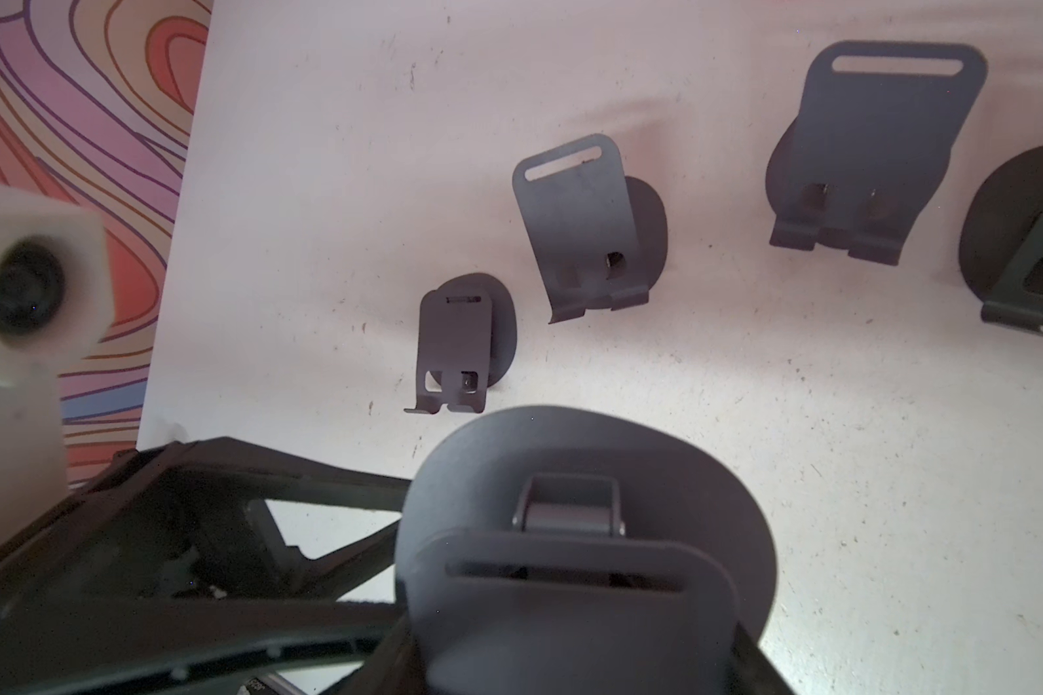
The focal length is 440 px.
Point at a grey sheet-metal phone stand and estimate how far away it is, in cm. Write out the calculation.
Location: (857, 164)
Edges: (798, 114), (943, 176)
Span in the image = √((943 - 798)² + (176 - 114)²) = 158 px
Physical span ≈ 6.5 cm
Depth = focal length × physical span / span in the image = 440 × 6.5 / 158 = 18.1 cm
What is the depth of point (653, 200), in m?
0.290
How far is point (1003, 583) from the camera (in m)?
0.214
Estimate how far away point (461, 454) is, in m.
0.091
